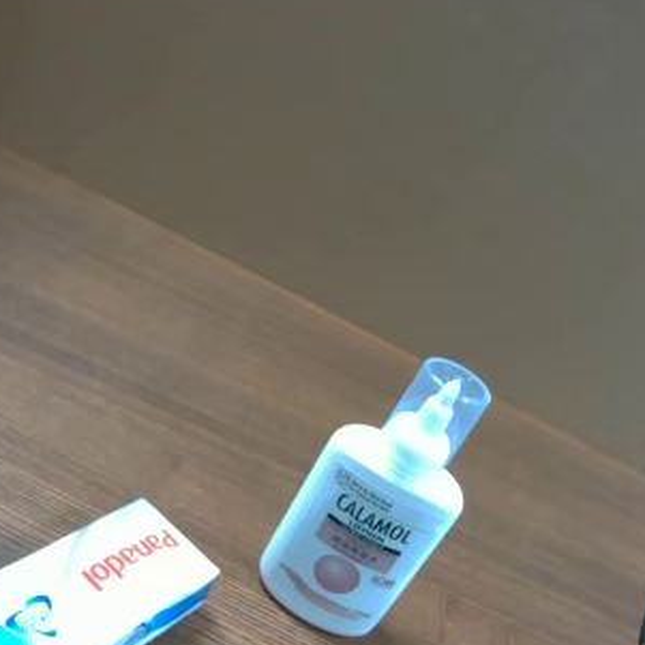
Operator: Set the gripper width for the small calamol bottle: how wide is it?
Robot: It's about 6.3 cm across.
Operator: If you stretched a string from the small calamol bottle located at (376, 526) straight to the Panadol box located at (86, 596), how long would it be?
Robot: About 11.6 cm.
